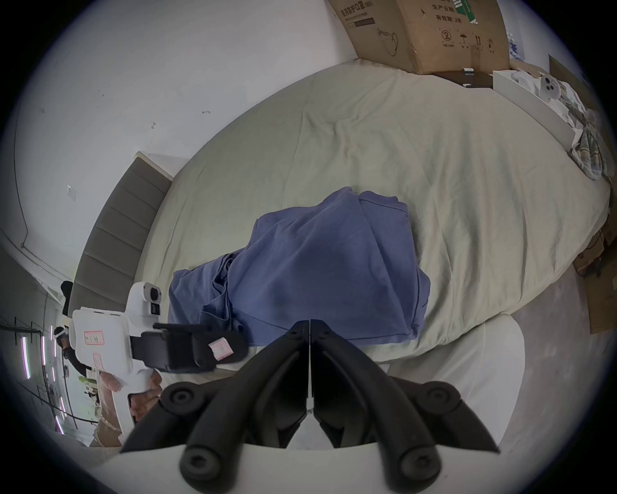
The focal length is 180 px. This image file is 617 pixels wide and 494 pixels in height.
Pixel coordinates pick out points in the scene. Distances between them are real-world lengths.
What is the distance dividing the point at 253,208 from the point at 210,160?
0.54 meters

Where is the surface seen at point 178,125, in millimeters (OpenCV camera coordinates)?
(-829, -777, 797)

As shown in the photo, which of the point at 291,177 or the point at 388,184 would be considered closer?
the point at 388,184

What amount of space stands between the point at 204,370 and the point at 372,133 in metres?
0.41

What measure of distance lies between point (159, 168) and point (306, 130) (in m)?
1.31

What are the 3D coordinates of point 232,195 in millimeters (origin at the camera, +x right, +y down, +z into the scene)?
(-178, -121, 392)

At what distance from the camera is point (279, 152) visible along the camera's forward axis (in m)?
0.38

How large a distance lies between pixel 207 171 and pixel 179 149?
2.404 ft

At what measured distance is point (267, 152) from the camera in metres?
0.41

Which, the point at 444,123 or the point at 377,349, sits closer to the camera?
the point at 377,349

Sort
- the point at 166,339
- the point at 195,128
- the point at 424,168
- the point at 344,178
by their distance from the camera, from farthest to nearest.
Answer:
1. the point at 195,128
2. the point at 344,178
3. the point at 424,168
4. the point at 166,339

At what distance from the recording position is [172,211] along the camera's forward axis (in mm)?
639

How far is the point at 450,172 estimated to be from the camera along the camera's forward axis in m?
0.18

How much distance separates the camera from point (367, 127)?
0.936 ft

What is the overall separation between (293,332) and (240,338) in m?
0.11

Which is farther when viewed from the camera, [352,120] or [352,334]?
[352,120]

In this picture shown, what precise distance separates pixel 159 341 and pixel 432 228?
30.4cm

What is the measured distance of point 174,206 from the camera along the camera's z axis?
0.66 meters

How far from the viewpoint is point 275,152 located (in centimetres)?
38.7

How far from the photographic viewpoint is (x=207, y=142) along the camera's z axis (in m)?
0.93

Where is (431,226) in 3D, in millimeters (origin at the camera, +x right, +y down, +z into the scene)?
(135, -23, 172)

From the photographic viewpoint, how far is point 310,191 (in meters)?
0.27

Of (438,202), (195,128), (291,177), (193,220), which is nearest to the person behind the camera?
(438,202)
